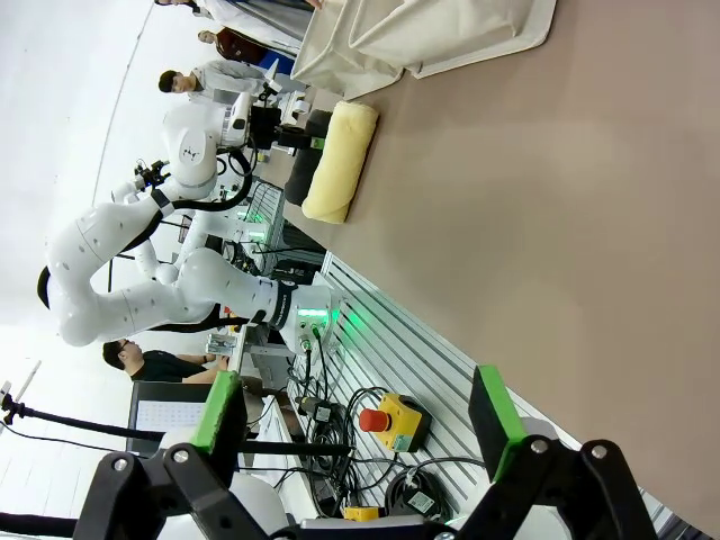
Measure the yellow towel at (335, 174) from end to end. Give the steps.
True span ~ 20.6 cm
Opposite edges: (321, 219), (359, 104)
Span in the image = sqrt((359 - 321)**2 + (219 - 104)**2) = 121 px
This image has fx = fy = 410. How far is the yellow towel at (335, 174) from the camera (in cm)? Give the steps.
Distance = focal length * true span / span in the image = 410 * 20.6 / 121 = 69.8 cm
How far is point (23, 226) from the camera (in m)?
3.905
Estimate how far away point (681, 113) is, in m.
0.211
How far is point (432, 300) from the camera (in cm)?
45.1
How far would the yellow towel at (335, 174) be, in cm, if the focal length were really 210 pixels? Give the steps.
Distance = focal length * true span / span in the image = 210 * 20.6 / 121 = 35.8 cm
